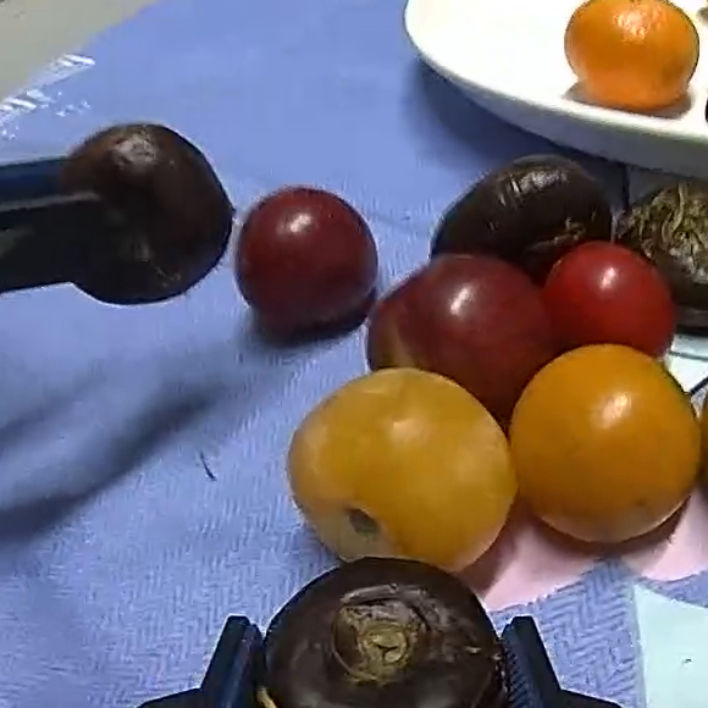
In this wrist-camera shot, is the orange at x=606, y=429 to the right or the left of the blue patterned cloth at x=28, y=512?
right
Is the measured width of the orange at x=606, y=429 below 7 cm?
Yes.
